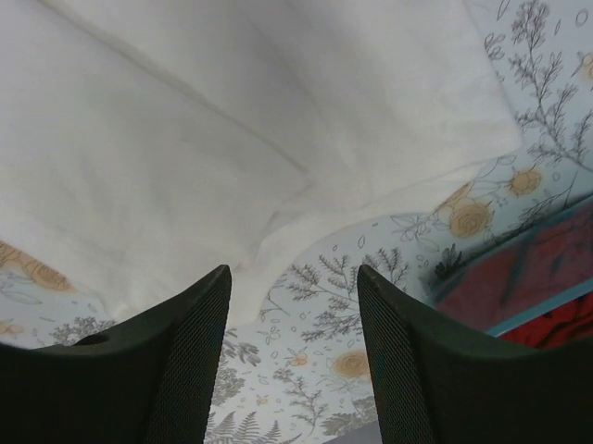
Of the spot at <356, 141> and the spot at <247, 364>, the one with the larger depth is the spot at <247, 364>.
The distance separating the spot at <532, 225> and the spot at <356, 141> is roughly 6 in.
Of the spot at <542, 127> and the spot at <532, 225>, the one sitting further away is the spot at <532, 225>.
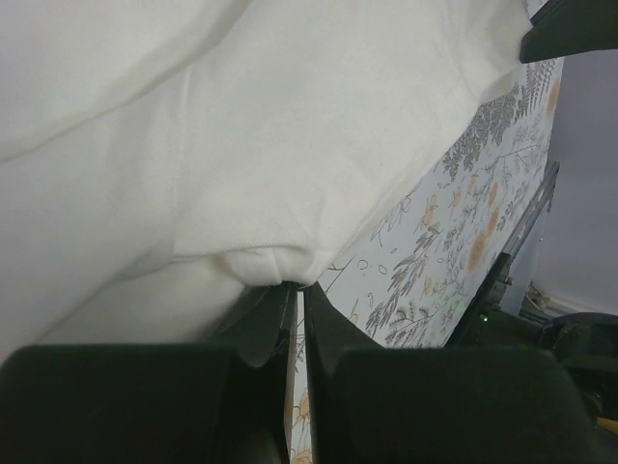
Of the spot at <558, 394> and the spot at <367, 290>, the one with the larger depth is the spot at <367, 290>.
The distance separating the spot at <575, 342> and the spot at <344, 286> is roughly 11 in.
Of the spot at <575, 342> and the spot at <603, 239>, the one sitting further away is the spot at <603, 239>.
